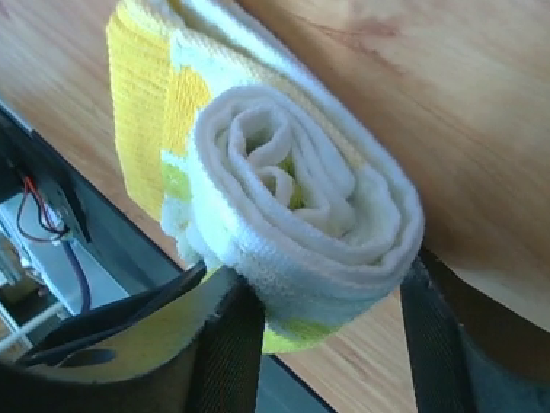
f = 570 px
Operator: how about point 435,130, is it farther than 0.057 m from the camera
(Y/N)
Robot: Y
Operator: What's the camera's distance to point 447,149? [m]
Robot: 0.114 m
Operator: Estimate the camera's range to point 218,50. [m]
Robot: 0.133 m
